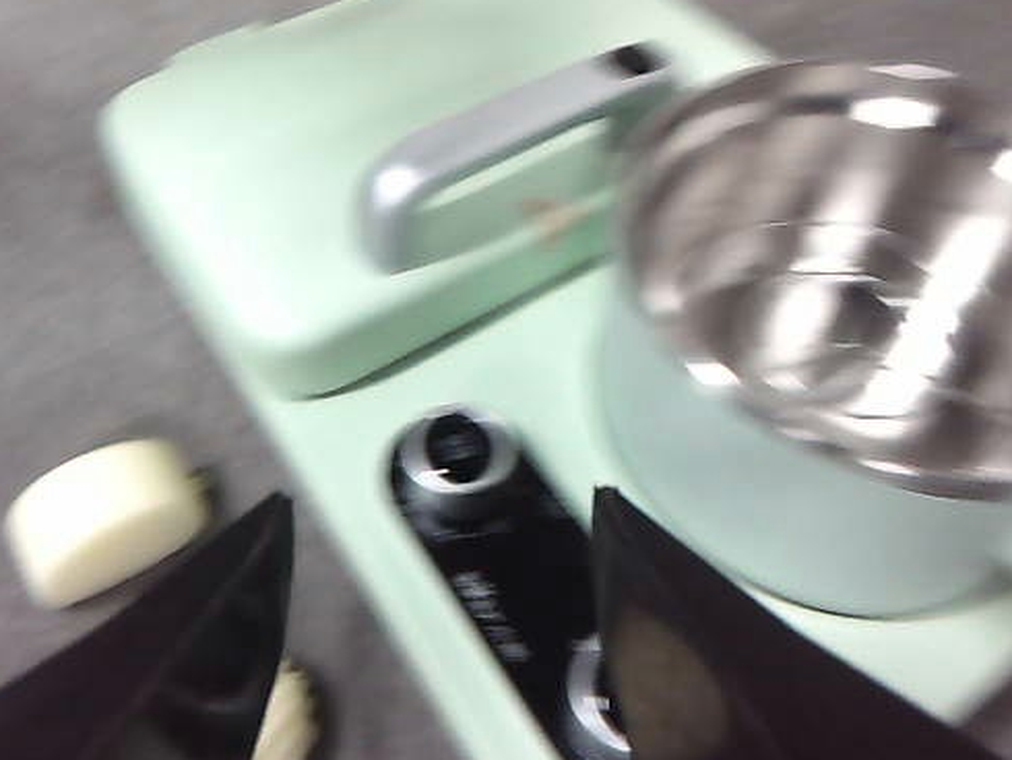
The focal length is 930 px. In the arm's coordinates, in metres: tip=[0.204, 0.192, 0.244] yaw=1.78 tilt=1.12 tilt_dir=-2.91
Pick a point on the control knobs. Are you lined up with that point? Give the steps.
Control knobs: at (459, 457)
Spot straight below the gripper: below the picture
Gap right in the picture ≈ 0.002 m
Gap up in the picture ≈ 0.101 m
Picture right, in the arm's axes = (cos(yaw), sin(yaw)) = (cos(1.78), sin(1.78)) = (-0.208, 0.978)
Picture up, in the arm's axes = (-sin(yaw), cos(yaw)) = (-0.978, -0.208)
Move = gap right × picture right + gap up × picture up = 0.002 × (-0.208, 0.978) + 0.101 × (-0.978, -0.208) = (-0.099, -0.019) m
Goal = tip + move = (0.204, 0.192) + (-0.099, -0.019) = (0.105, 0.173) m
Distance to move = √((-0.099)² + (-0.019)²) = 0.101 m
Lined up (within 0.02 m)? 0.101 ≥ 0.02, so no
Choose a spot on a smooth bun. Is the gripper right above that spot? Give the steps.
Smooth bun: at (108, 519)
Spot straight below the gripper: below the picture
Gap right in the picture ≈ -0.119 m
Gap up in the picture ≈ 0.101 m
Picture right, in the arm's axes = (cos(yaw), sin(yaw)) = (cos(1.78), sin(1.78)) = (-0.208, 0.978)
Picture up, in the arm's axes = (-sin(yaw), cos(yaw)) = (-0.978, -0.208)
Move = gap right × picture right + gap up × picture up = -0.119 × (-0.208, 0.978) + 0.101 × (-0.978, -0.208) = (-0.074, -0.137) m
Goal = tip + move = (0.204, 0.192) + (-0.074, -0.137) = (0.130, 0.055) m
Distance to move = √((-0.074)² + (-0.137)²) = 0.156 m
Lined up (within 0.02 m)? 0.156 ≥ 0.02, so no
